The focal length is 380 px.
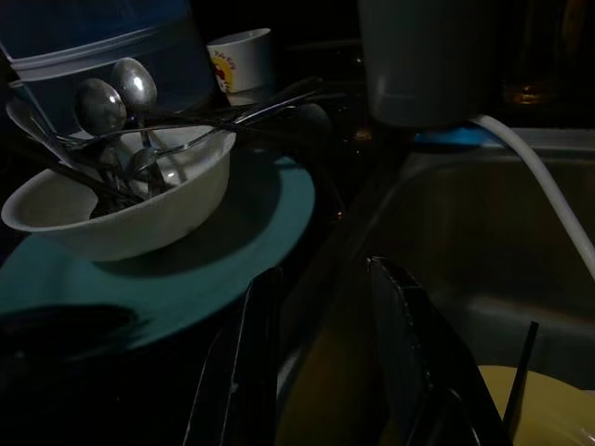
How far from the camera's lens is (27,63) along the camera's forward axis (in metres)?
0.405

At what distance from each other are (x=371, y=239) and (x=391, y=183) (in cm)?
7.0

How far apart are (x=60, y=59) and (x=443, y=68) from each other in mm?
381

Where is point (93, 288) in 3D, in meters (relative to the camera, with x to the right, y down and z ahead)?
(-0.124, 0.044, 0.229)

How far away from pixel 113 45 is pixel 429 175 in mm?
349

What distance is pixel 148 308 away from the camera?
21.2 centimetres

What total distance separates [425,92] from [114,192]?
264 mm

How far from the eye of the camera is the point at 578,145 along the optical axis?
1.004 feet

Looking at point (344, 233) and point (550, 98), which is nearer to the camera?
point (344, 233)

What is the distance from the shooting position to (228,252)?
9.75 inches

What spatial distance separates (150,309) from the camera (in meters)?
0.211

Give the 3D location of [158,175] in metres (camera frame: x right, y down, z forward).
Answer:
(-0.103, -0.031, 0.280)

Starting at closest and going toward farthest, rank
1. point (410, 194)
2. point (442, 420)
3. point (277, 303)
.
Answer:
point (442, 420), point (277, 303), point (410, 194)

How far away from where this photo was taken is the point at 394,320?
0.275ft

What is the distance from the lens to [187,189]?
0.729 feet

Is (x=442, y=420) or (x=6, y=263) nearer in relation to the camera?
(x=442, y=420)

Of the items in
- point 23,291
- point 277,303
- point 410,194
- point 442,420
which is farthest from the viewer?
point 410,194

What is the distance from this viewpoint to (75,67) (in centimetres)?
39.2

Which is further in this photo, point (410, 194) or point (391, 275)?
point (410, 194)

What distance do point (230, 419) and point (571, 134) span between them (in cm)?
37.0

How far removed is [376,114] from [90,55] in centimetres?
30.3

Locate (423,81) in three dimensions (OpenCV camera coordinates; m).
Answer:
(0.109, -0.116, 0.320)

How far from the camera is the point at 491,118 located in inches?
13.27
